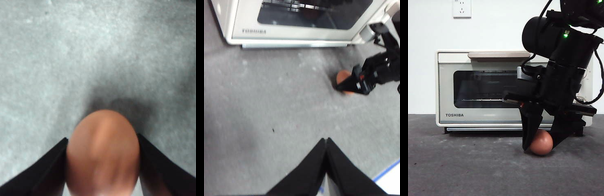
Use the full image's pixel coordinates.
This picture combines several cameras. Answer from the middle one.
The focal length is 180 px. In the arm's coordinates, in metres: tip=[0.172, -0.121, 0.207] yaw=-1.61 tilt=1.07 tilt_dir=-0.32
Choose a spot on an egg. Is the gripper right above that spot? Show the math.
Egg: at (342, 75)
Where the gripper would land: (264, 192)
Error right in the picture ≈ 0.124 m
Error up in the picture ≈ 0.253 m
Picture right, in the arm's axes = (cos(yaw), sin(yaw)) = (cos(-1.61), sin(-1.61)) = (-0.039, -0.999)
Picture up, in the arm's axes = (-sin(yaw), cos(yaw)) = (0.999, -0.039)
Move = error right × picture right + error up × picture up = 0.124 × (-0.039, -0.999) + 0.253 × (0.999, -0.039) = (0.248, -0.134) m
Goal = tip + move = (0.172, -0.121) + (0.248, -0.134) = (0.420, -0.255) m
Length of the move = √(0.248² + (-0.134)²) = 0.282 m
Lined up (within 0.02 m)? 0.282 ≥ 0.02, so no
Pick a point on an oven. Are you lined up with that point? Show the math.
Oven: at (295, 37)
Where the gripper would land: (264, 192)
Error right in the picture ≈ -0.006 m, ignoring height (the point only appears right of the landing spot because of the viewpoint)
Error up in the picture ≈ 0.277 m
Picture right, in the arm's axes = (cos(yaw), sin(yaw)) = (cos(-1.61), sin(-1.61)) = (-0.039, -0.999)
Picture up, in the arm's axes = (-sin(yaw), cos(yaw)) = (0.999, -0.039)
Move = error right × picture right + error up × picture up = -0.006 × (-0.039, -0.999) + 0.277 × (0.999, -0.039) = (0.277, -0.005) m
Goal = tip + move = (0.172, -0.121) + (0.277, -0.005) = (0.449, -0.126) m
Length of the move = √(0.277² + (-0.005)²) = 0.277 m
Lined up (within 0.02 m)? 0.277 ≥ 0.02, so no
